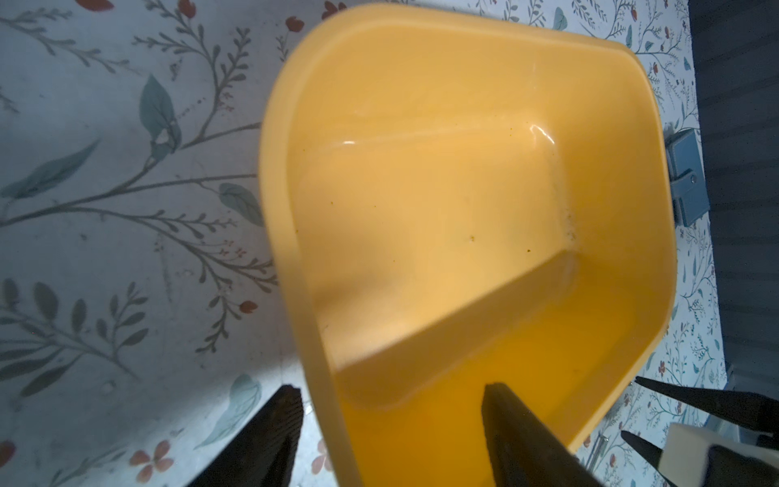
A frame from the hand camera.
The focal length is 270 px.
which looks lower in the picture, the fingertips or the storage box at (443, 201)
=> the fingertips
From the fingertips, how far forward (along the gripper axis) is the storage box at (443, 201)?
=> approximately 9.2 cm
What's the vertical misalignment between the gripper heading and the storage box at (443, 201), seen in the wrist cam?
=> up: 3.5 cm
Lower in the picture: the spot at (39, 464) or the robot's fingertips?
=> the spot at (39, 464)
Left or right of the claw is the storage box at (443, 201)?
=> right
